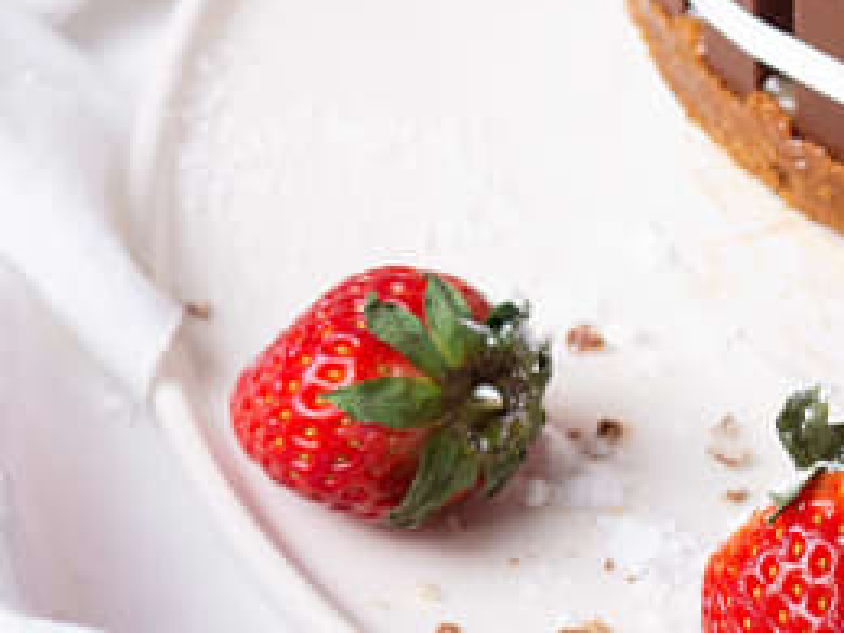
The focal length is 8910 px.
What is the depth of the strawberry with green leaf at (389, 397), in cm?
126.8
